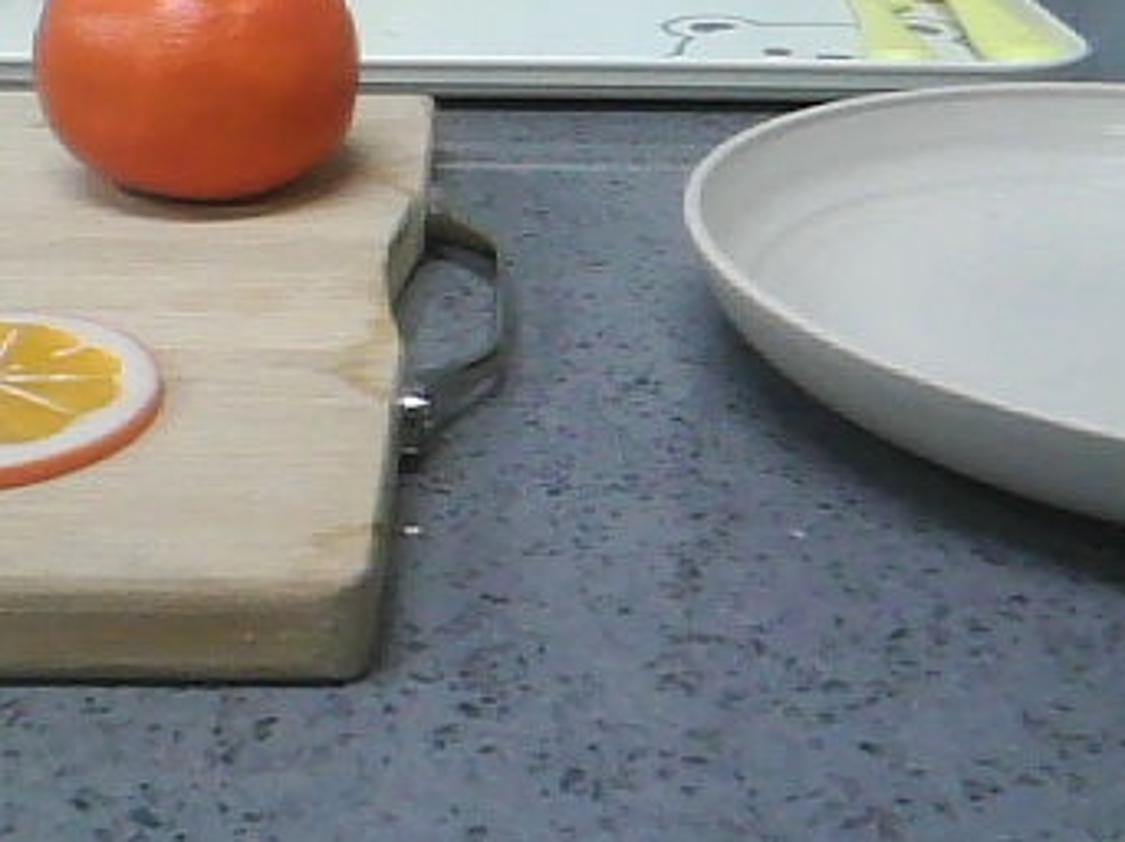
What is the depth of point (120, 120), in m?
0.33
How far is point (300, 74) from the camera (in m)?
0.34
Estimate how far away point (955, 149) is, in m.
0.39
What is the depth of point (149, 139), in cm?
33.3
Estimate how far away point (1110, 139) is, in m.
0.40
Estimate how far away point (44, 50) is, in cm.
33.9
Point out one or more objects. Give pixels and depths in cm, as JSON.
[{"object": "orange mandarin fruit", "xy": [185, 60], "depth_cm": 32.8}]
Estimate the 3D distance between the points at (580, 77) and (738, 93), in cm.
4.6
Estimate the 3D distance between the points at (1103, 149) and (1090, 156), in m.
0.004
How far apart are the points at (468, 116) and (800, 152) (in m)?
0.13
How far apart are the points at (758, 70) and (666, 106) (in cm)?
2.9
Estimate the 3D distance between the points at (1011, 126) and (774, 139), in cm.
6.9
